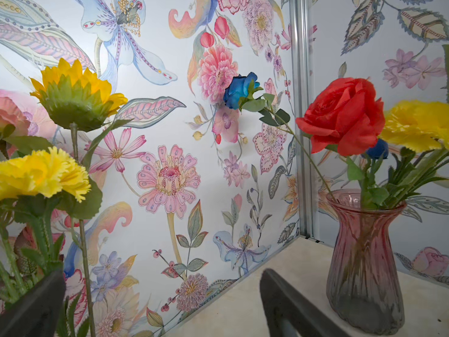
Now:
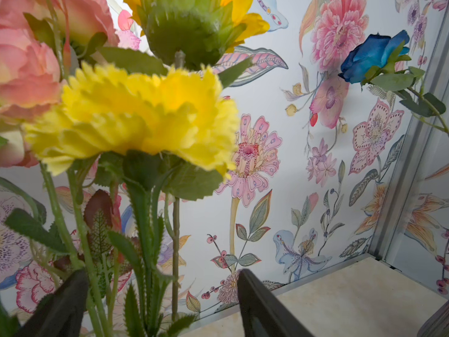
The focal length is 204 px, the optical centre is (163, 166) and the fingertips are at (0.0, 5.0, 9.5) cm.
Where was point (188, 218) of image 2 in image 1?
[131, 239]
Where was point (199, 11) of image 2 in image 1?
[75, 101]
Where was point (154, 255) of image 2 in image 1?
[51, 255]
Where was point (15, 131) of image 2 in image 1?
out of view
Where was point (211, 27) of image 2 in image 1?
[85, 108]
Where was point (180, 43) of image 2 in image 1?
[71, 118]
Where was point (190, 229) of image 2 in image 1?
[135, 248]
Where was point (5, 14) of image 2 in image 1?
out of view
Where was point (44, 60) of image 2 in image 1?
out of view
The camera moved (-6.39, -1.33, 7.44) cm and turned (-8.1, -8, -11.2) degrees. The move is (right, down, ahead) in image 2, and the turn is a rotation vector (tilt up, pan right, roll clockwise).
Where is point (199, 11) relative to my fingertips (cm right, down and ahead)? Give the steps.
Same point in image 1: (75, 101)
Lens distortion: small
Corrected for the turn = (75, 101) rotated by (8.1, 8, 11.2) degrees = (120, 58)
Disparity in x = 120 − 199 = -79 px
Pixels from centre = 120 − 163 = -43 px
Depth = (focal length × move right − pixels from centre × move ahead) / disparity = (204 × (-6.39) − (-43) × 7.44) / (-79) = (-1303.56 − (-319.92)) / (-79) = -983.64 / (-79) = 12.5 cm
Right of the camera ≈ 2.2 cm
Down from the camera ≈ -8.9 cm
From the fingertips = (right, down, depth) − fingertips = (2.2, -8.9, 12.5) − (0.0, 5.0, 9.5) = (2.2, -13.9, 3.0) cm
Between the fingers? no
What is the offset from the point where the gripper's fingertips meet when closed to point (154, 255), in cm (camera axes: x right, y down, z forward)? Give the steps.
Same point in image 1: (51, 255)
Lens distortion: small
Corrected for the turn = (51, 255) rotated by (8.1, 8, 11.2) degrees = (79, 200)
Disparity in x = 79 − 154 = -75 px
Pixels from centre = 79 − 163 = -84 px
Depth = (focal length × move right − pixels from centre × move ahead) / disparity = (204 × (-6.39) − (-84) × 7.44) / (-75) = (-1303.56 − (-624.96)) / (-75) = -678.6 / (-75) = 9.0 cm
Right of the camera ≈ -0.4 cm
Down from the camera ≈ 3.7 cm
From the fingertips = (right, down, depth) − fingertips = (-0.4, 3.7, 9.0) − (0.0, 5.0, 9.5) = (-0.4, -1.3, -0.5) cm
Between the fingers? maybe
